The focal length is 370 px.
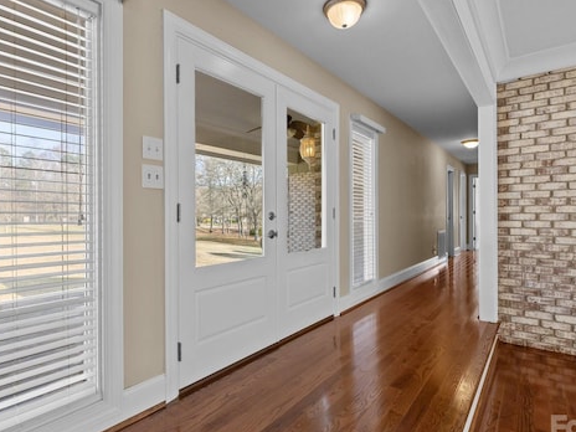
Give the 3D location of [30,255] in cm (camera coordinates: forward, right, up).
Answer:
(150, -106, -16)

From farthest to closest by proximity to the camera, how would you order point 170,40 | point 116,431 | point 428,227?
point 428,227 → point 170,40 → point 116,431

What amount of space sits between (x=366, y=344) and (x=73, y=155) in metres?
2.36

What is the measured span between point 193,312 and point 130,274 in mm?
491

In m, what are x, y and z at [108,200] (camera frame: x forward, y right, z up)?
(1.73, -0.85, 0.07)

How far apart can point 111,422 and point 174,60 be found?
6.23 ft

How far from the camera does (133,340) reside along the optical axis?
1.84 metres

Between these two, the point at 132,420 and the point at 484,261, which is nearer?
the point at 132,420

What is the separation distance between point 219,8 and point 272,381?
237 centimetres

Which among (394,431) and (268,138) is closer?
(394,431)

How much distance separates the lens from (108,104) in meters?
1.73

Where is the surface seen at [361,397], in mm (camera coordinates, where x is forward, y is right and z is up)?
(2036, 407, -1008)

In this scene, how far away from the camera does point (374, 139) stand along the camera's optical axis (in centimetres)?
462

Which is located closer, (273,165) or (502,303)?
(273,165)

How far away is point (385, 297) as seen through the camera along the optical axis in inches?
178

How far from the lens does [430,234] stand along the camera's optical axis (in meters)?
6.98

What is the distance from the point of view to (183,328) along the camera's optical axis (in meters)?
2.10

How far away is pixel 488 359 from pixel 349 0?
261cm

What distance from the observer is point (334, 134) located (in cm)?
363

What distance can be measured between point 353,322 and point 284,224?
1250mm

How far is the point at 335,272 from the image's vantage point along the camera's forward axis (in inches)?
143

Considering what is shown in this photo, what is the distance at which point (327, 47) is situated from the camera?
3.09 m

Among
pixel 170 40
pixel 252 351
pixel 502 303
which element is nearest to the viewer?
pixel 170 40
